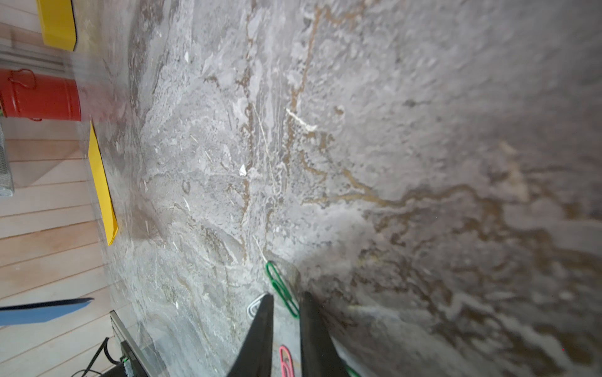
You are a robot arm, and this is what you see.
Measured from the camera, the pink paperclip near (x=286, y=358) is 4.4 inches away.
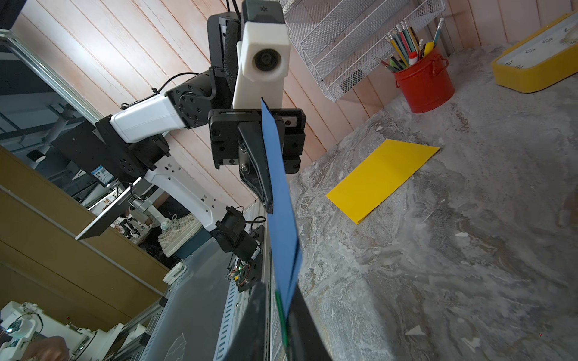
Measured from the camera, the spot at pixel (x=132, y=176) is 16.0 inches away.
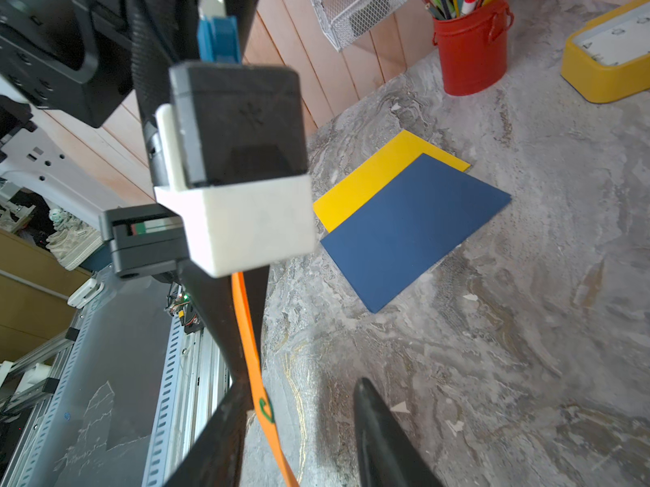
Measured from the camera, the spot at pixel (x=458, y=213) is 14.4 inches away.
